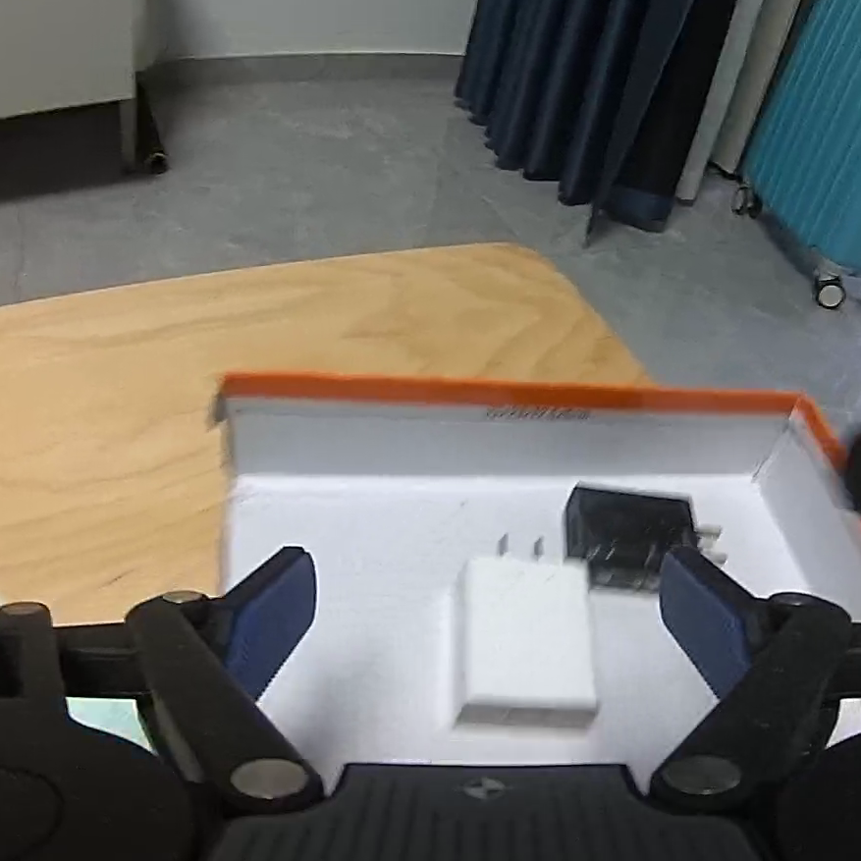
Centring the black plug charger at x=626, y=533 horizontally in the photo means moving it to the left.
From the white plug charger at x=528, y=641, the spot where the black plug charger at x=626, y=533 is lies, in the camera's frame, 0.034 m right, 0.022 m up and 0.041 m forward.
